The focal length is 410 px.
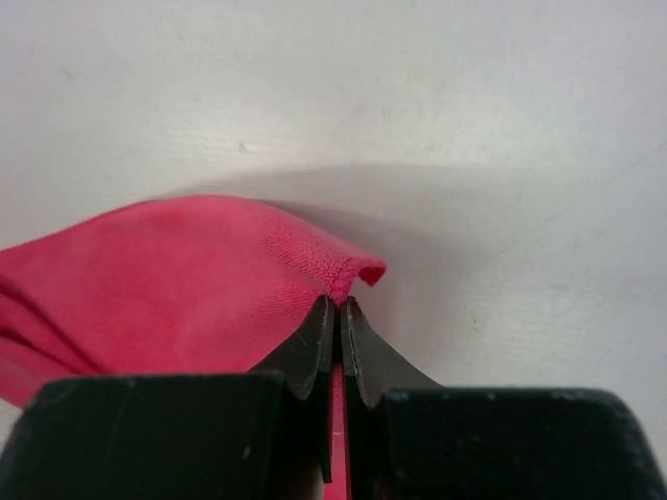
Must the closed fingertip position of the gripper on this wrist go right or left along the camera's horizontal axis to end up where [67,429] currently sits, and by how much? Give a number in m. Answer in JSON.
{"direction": "left", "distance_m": 0.020}

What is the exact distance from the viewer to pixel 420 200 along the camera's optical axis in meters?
0.223

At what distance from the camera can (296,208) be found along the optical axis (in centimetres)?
23.9

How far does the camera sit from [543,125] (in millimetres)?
203

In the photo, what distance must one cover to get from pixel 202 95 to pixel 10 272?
178 mm

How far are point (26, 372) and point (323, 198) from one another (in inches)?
8.89

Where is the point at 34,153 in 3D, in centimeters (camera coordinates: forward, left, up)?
(27.0, 20.5, 6.9)

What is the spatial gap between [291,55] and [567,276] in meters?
0.190

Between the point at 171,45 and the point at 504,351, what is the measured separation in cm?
26.0

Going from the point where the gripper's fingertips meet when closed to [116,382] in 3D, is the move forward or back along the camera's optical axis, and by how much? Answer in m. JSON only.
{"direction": "back", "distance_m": 0.115}

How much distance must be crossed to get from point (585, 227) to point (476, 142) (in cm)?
7.1

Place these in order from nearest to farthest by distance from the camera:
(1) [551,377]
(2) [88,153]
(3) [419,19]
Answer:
1. (3) [419,19]
2. (1) [551,377]
3. (2) [88,153]

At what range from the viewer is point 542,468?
0.029 m

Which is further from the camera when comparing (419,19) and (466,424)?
(419,19)

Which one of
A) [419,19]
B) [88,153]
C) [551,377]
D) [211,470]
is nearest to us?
[211,470]

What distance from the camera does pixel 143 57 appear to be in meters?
0.241

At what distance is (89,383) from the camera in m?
0.033

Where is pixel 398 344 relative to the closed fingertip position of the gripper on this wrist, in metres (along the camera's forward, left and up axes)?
(0.093, -0.035, -0.034)

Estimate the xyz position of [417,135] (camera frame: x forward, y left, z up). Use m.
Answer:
(0.217, -0.040, 0.064)

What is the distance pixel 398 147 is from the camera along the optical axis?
0.220 meters

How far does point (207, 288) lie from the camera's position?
22.7cm

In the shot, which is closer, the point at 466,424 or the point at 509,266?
the point at 466,424

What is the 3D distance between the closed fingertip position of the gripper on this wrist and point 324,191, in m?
0.101

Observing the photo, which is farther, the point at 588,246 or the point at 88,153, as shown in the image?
the point at 88,153

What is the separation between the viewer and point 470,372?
237 millimetres

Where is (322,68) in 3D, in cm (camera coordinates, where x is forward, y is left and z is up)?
(22.0, 1.0, 10.2)
